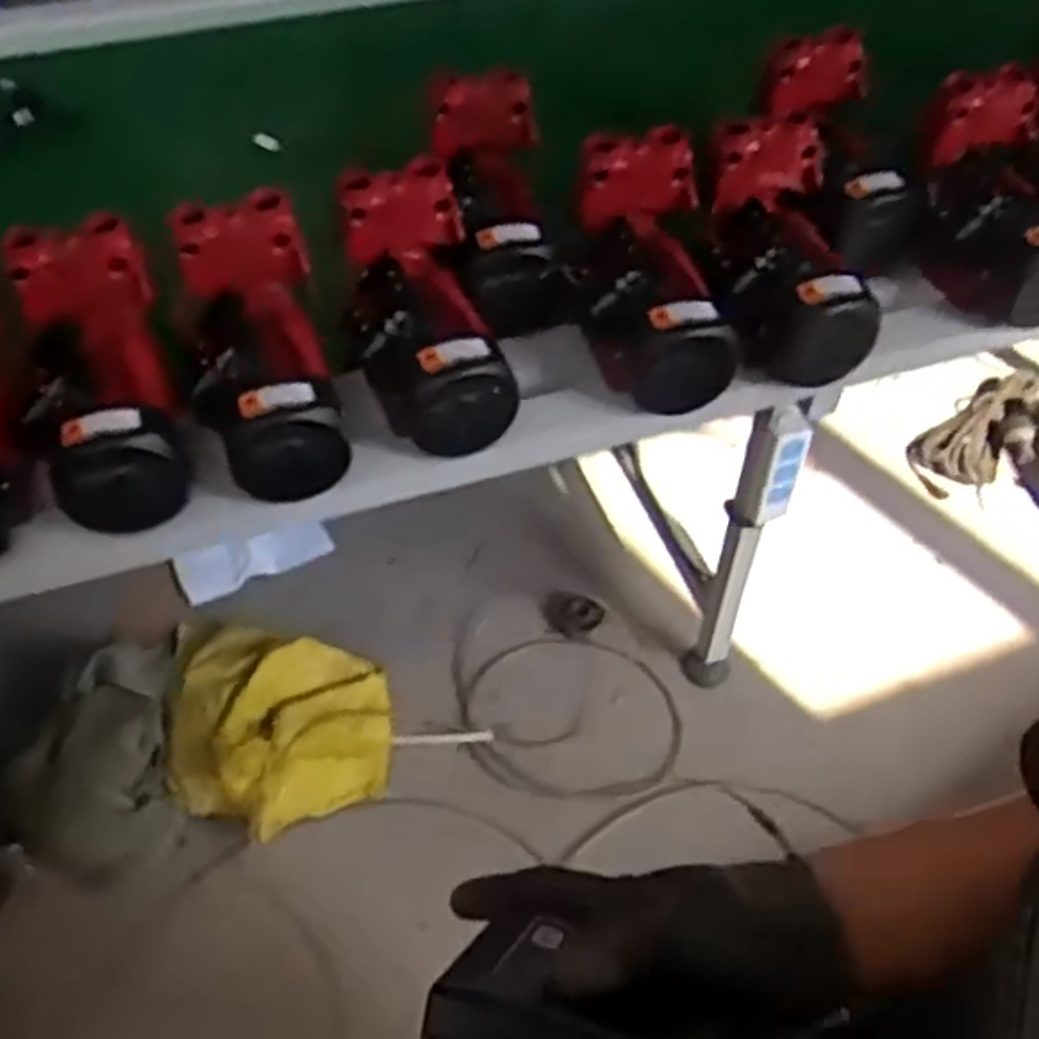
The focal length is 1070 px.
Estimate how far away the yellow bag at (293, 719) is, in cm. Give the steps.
Edge pixels: (166, 735), (393, 735)
Physical size ≈ 35.4 cm
Apparent size = 393 - 166 = 227 px
Depth = focal length * physical size / apparent size = 1070 * 35.4 / 227 = 166.9 cm
